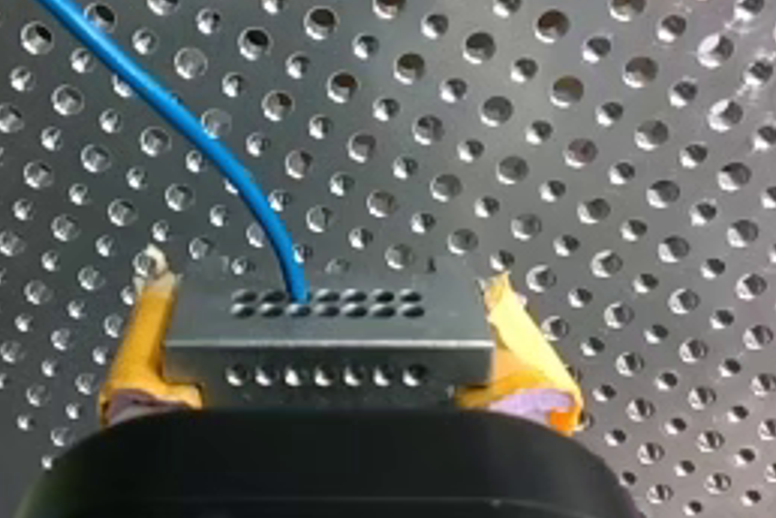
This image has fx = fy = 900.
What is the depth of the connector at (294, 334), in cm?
11.4
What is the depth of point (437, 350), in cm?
11.1
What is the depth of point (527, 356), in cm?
11.5
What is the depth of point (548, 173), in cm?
27.0
